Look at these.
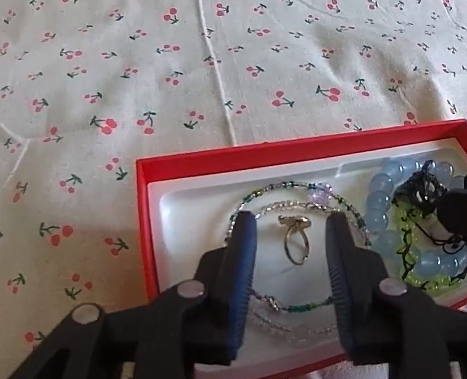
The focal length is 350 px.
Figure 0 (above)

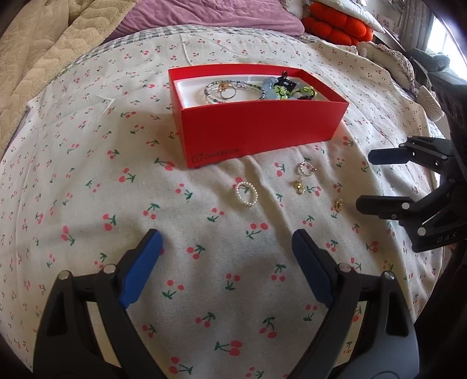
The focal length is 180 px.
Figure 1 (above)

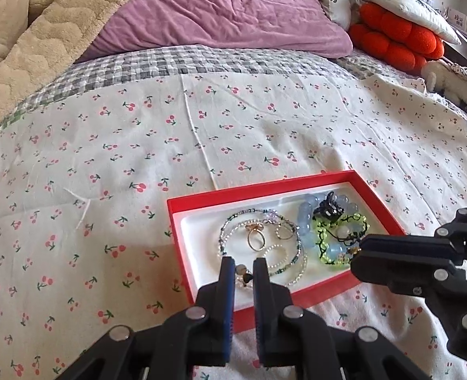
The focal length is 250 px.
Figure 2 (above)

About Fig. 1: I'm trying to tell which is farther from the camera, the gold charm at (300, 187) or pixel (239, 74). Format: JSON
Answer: {"estimate": "pixel (239, 74)"}
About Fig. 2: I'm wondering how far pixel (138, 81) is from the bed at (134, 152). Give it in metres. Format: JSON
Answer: {"estimate_m": 0.127}
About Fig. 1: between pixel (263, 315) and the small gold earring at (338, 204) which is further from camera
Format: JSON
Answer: {"estimate": "small gold earring at (338, 204)"}
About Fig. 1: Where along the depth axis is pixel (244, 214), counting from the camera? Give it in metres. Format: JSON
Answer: {"estimate_m": 0.134}
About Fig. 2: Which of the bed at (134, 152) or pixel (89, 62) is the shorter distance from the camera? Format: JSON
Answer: {"estimate": "bed at (134, 152)"}
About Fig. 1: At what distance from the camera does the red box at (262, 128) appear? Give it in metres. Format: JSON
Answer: {"estimate_m": 0.141}
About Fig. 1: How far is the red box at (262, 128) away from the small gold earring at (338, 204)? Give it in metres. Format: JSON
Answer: {"estimate_m": 0.102}
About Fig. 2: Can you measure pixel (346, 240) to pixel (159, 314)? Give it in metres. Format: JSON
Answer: {"estimate_m": 0.154}
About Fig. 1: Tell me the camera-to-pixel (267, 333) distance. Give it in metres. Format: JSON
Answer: {"estimate_m": 0.083}
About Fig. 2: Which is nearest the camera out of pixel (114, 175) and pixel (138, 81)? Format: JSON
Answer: {"estimate": "pixel (114, 175)"}
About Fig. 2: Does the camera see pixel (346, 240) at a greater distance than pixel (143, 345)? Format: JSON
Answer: {"estimate": true}
